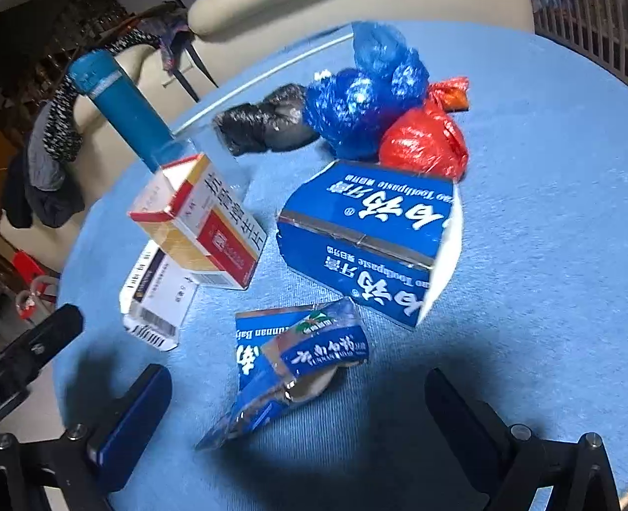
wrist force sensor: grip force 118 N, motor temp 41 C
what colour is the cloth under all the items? light blue
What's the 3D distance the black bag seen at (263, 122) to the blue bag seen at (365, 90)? Roughly 125 mm
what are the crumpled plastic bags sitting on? the round cloth-covered surface
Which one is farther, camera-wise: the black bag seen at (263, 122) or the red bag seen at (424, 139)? The black bag
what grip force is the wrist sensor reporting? The grip force reads 118 N.
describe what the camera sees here Dark gripper fingers reach over a round, cloth-covered surface holding small boxes, a crumpled wrapper, scrunched plastic bags and a cylindrical container, with clothes draped behind it.
